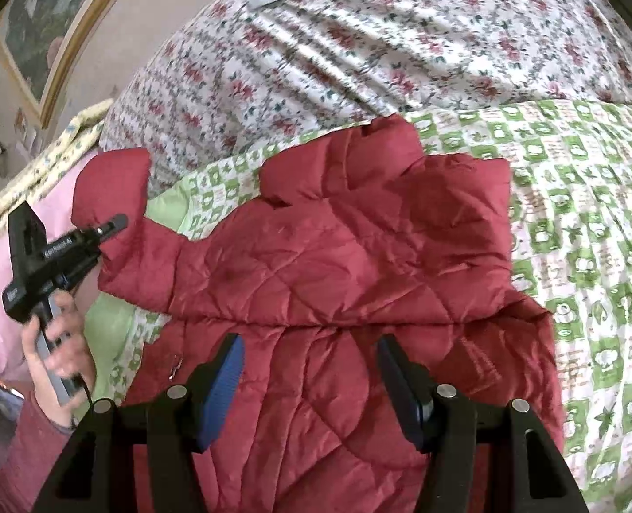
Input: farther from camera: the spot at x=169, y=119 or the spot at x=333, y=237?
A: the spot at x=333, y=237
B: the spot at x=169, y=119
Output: B
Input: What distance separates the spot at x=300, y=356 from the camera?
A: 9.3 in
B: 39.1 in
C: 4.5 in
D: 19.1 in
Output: A
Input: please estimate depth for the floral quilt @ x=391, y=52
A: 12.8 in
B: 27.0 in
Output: A
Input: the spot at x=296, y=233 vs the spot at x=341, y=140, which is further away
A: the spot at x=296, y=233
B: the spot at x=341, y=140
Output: B
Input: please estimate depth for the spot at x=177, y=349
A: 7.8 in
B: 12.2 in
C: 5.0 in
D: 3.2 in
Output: B
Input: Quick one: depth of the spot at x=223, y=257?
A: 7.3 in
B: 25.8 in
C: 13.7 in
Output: C
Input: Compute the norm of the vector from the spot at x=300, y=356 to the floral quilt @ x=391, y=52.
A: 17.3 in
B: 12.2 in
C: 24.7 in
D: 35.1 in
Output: A
